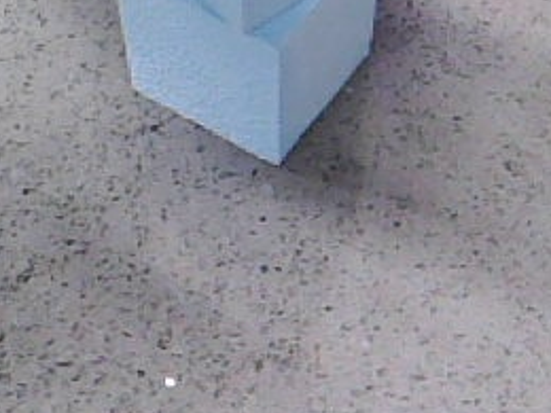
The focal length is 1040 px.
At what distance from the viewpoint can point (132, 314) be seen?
31.4cm

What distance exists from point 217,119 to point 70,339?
86mm

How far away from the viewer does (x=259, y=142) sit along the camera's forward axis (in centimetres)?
34.0

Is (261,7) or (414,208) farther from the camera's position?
(414,208)

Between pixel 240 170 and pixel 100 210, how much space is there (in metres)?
0.05

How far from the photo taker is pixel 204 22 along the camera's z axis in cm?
30.7

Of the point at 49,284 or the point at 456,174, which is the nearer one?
the point at 49,284

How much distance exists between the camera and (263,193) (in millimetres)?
338

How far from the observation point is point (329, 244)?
1.077 feet

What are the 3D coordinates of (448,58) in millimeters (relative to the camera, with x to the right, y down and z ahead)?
(62, -53, 370)

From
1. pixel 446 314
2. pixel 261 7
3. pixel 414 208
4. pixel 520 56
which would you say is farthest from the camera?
pixel 520 56

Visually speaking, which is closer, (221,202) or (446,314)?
(446,314)

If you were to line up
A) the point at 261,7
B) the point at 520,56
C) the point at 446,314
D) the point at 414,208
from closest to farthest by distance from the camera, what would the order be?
the point at 261,7, the point at 446,314, the point at 414,208, the point at 520,56

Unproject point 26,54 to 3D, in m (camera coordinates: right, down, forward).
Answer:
(-0.087, -0.053, 0.368)

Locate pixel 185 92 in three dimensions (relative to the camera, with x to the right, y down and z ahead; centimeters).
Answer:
(-2.9, -3.7, 34.2)

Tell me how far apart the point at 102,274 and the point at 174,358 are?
0.120 ft

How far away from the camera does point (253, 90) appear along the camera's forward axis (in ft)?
1.04

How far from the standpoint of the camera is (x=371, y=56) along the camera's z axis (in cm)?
37.0

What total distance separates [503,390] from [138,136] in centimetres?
14.4

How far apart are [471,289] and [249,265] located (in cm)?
6.9

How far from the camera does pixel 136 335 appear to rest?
0.31 meters

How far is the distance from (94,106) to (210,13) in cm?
7.2

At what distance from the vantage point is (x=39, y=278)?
1.052 feet
